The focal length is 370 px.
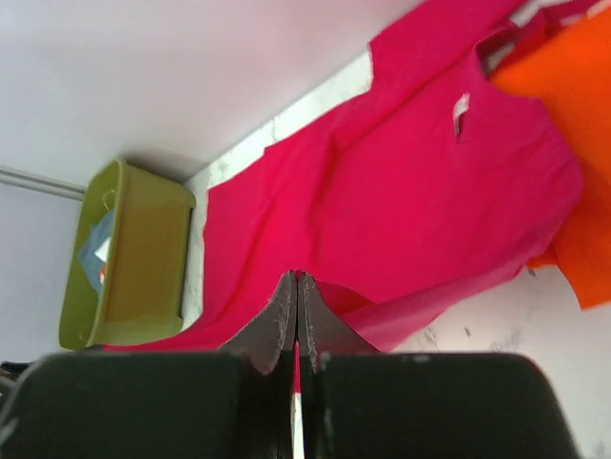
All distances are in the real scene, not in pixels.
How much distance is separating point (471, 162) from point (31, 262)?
2.907 ft

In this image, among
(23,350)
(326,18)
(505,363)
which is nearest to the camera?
(505,363)

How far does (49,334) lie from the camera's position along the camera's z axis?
794 mm

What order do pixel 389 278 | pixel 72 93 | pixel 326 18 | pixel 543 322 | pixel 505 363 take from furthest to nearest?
pixel 72 93
pixel 326 18
pixel 389 278
pixel 543 322
pixel 505 363

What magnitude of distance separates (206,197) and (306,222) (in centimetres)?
33.7

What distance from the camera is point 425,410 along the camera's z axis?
31mm

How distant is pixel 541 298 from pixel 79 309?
882 mm

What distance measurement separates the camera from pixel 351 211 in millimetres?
476

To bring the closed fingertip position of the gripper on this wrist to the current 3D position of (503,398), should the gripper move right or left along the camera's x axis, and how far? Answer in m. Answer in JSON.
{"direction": "right", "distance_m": 0.019}

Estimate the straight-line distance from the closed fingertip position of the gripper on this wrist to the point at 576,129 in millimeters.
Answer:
239

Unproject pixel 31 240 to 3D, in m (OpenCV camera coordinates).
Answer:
(-0.599, 0.022, 0.813)

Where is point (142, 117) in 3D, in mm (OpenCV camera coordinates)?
(-283, -199, 651)

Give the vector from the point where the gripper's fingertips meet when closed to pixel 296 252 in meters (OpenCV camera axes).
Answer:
(-0.009, 0.011, 0.387)

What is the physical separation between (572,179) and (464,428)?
11.23 inches

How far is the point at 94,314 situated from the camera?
84.5 centimetres

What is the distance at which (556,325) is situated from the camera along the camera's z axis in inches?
11.87

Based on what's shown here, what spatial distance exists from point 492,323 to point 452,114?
214 mm

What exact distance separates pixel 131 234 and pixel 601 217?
0.676m

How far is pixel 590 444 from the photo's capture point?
0.273 meters

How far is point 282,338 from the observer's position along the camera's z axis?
8.5 centimetres

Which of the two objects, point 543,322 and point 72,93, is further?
point 72,93

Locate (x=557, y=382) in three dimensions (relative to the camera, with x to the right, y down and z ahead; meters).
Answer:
(0.201, 0.120, 0.293)

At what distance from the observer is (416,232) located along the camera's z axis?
0.393 m

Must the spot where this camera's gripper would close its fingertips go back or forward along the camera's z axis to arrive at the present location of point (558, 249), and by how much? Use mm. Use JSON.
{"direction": "forward", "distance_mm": 102}

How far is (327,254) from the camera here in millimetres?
493

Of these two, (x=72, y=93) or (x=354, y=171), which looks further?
(x=72, y=93)

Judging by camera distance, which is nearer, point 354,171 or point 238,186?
point 354,171
